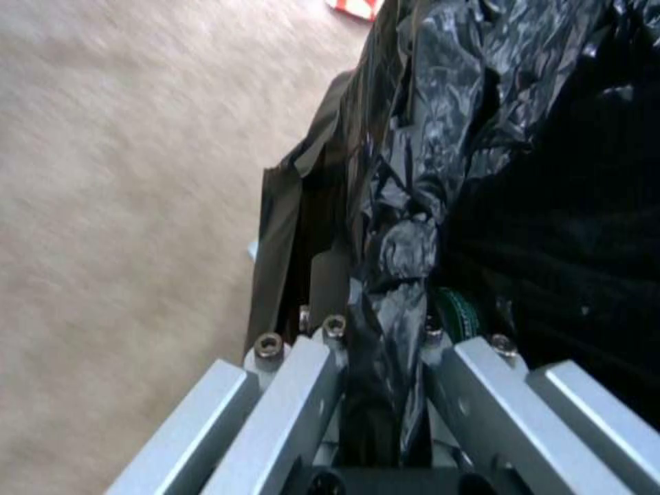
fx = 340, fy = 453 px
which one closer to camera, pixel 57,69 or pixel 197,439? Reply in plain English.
Pixel 197,439 sits closer.
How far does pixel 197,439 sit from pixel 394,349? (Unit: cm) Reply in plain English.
The distance is about 5.3 cm.
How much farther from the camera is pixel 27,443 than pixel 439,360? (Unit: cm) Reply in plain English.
That's about 19.7 cm.
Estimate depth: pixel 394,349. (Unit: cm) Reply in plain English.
The camera is 9.4 cm from pixel 394,349.
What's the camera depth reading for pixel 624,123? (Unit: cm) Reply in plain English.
It's 15.7 cm away.
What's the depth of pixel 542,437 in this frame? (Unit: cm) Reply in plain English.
The camera is 6.8 cm from pixel 542,437.
